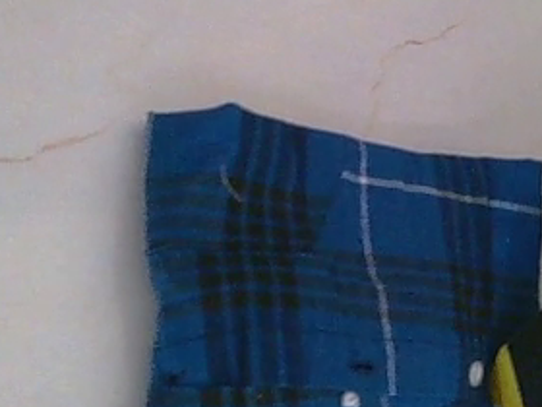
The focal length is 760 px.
Query: does the point at (20, 26) sit further than 30 inches away from the lens
Reply YES or NO.
Result: NO
Query: Along the viewing direction, how far away is the point at (66, 37)? Report lengths in inches.
Result: Roughly 13.9 inches.
Query: Distance of the point at (150, 154) from the lens? Report lengths in inches.
Result: Its depth is about 13.2 inches.
